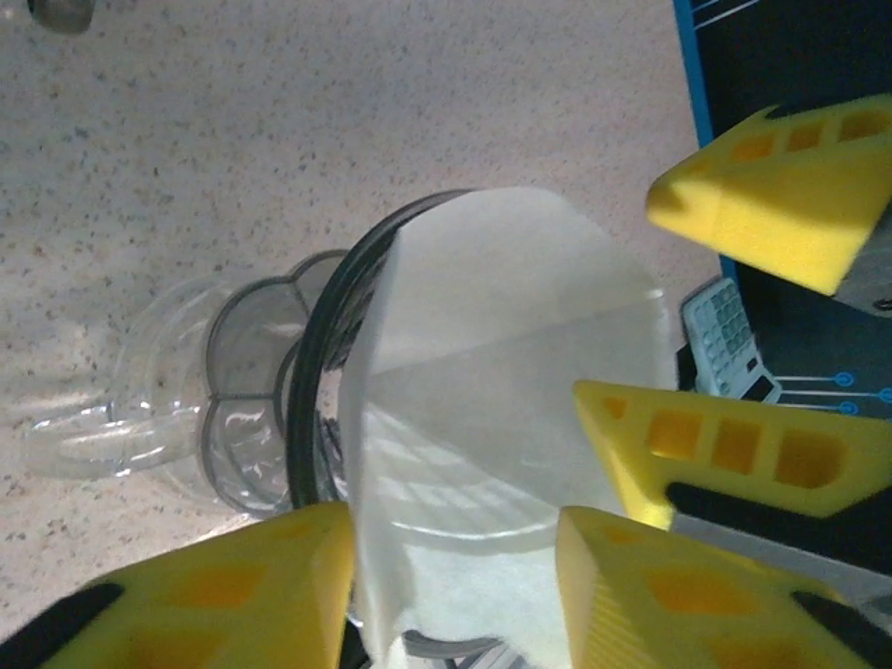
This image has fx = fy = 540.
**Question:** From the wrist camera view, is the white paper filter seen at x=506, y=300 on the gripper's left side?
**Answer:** No

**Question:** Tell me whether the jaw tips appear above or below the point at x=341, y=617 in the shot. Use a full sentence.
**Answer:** In the shot, the jaw tips are above the point at x=341, y=617.

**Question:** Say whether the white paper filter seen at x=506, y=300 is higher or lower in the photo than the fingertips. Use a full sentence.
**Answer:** In the photo, the white paper filter seen at x=506, y=300 appears higher than the fingertips.

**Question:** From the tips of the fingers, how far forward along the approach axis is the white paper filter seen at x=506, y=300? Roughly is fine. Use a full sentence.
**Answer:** In the gripper's forward direction, the gap from the tips to the white paper filter seen at x=506, y=300 measures 0.07 m.

